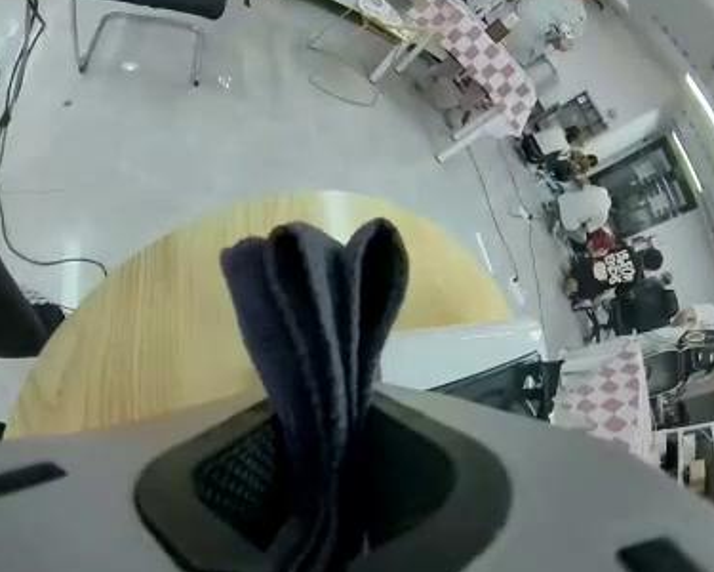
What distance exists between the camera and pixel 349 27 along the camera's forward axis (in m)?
1.72

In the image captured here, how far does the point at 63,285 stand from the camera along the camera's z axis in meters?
0.57

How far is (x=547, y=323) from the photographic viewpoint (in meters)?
2.39

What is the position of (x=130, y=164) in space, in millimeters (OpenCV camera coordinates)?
(-750, -382, 721)

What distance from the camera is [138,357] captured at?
143 mm

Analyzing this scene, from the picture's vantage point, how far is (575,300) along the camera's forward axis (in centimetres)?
298.3

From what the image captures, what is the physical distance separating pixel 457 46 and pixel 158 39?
5.197 ft

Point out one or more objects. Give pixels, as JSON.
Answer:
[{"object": "cloth", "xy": [315, 294]}]

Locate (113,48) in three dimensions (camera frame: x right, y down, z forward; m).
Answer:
(-0.998, -0.950, 0.678)

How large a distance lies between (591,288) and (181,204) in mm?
3645

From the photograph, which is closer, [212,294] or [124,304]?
[124,304]

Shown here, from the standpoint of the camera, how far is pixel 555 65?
4.06m

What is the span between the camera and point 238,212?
19.6 centimetres

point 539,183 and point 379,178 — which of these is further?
point 539,183

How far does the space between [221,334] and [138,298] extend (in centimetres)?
5.8

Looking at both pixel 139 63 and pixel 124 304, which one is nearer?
pixel 124 304

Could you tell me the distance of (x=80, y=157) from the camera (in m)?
0.61

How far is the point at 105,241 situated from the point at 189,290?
80.8 cm
